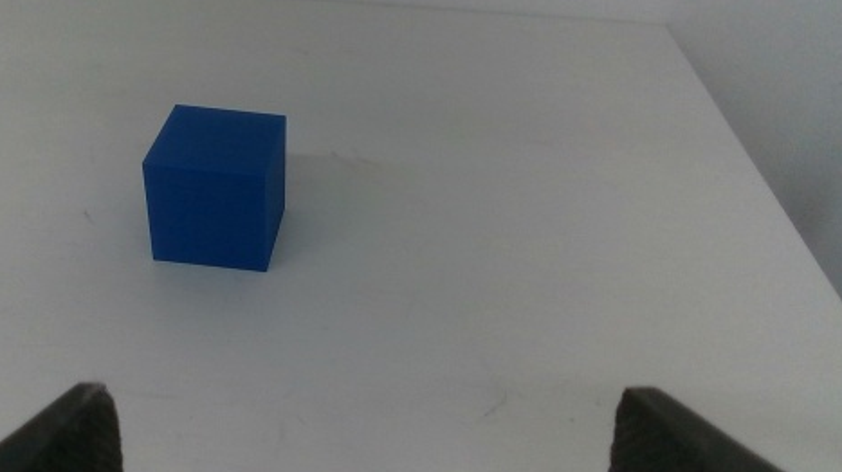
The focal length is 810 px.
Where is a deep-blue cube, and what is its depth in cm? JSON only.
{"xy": [213, 161], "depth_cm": 34.3}
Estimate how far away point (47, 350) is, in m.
0.322
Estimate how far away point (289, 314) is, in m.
0.348
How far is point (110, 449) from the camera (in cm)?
11.1
